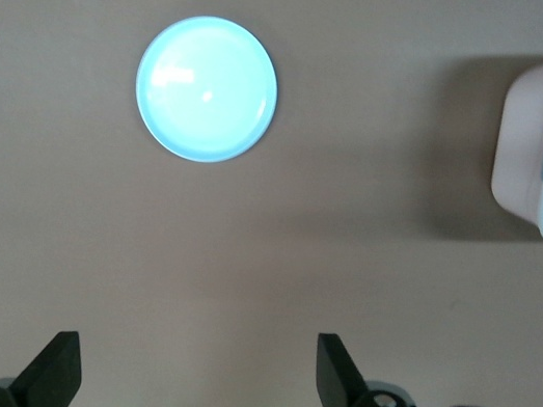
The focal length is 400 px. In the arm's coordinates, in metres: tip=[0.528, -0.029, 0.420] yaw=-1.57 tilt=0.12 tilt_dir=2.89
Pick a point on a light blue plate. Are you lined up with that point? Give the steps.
Light blue plate: at (207, 87)
Spot straight below the gripper: (225, 186)
Gap right in the image: about -0.021 m
Gap up in the image: about 0.137 m
Image right, in the arm's axes = (cos(yaw), sin(yaw)) = (cos(-1.57), sin(-1.57)) = (0.001, -1.000)
Image up, in the arm's axes = (-sin(yaw), cos(yaw)) = (1.000, 0.001)
Move = gap right * image right + gap up * image up = -0.021 * (0.001, -1.000) + 0.137 * (1.000, 0.001) = (0.137, 0.021) m
Goal = tip + move = (0.528, -0.029) + (0.137, 0.021) = (0.665, -0.008) m
Length of the move = sqrt(0.137^2 + 0.021^2) = 0.139 m
Lined up (within 0.02 m)? 0.139 >= 0.02, so no
